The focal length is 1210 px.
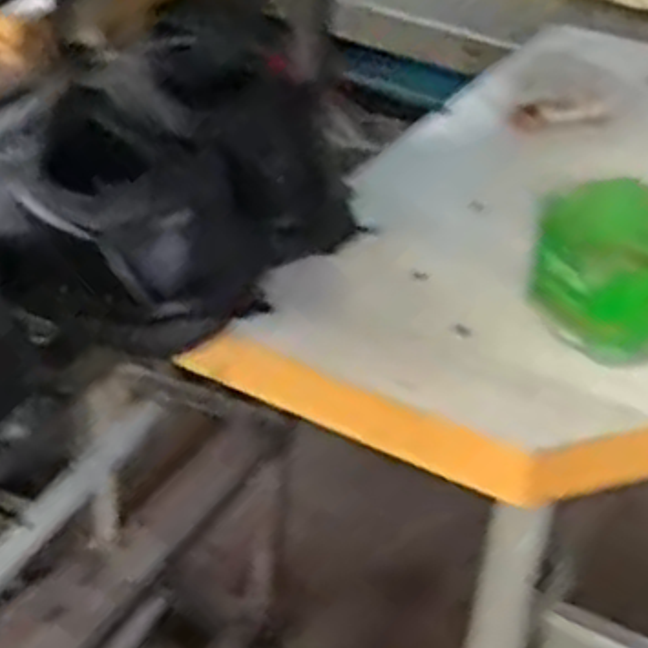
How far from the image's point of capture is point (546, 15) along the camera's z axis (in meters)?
1.332

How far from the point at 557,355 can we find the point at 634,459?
73 millimetres

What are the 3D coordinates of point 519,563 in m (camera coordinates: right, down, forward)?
(0.192, 0.235, 1.193)

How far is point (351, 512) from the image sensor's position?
119.9 centimetres

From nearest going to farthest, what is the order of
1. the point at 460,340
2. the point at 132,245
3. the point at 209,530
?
the point at 132,245 → the point at 460,340 → the point at 209,530

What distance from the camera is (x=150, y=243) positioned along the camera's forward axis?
0.620 metres

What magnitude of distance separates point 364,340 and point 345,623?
2.105 feet

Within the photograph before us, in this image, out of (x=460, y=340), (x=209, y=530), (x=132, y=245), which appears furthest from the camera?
(x=209, y=530)

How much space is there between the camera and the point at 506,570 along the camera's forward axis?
1.204m

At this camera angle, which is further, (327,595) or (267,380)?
(327,595)

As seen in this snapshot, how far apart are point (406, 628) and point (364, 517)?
0.437 ft

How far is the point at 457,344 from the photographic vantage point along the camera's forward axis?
2.256ft

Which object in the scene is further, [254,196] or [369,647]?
[369,647]

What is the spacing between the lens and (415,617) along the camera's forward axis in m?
1.236

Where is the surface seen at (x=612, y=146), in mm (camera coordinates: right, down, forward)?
(213, -130, 924)

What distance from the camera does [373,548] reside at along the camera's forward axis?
47.99 inches

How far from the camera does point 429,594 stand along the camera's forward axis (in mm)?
1231

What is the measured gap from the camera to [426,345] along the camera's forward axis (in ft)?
2.236

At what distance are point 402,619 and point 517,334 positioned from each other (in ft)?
2.042

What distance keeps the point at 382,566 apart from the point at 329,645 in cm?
10.8

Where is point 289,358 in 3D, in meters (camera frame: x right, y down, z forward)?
(-0.019, 0.019, 0.652)

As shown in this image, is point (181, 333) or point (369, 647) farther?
point (369, 647)

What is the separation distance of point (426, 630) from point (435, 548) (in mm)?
95
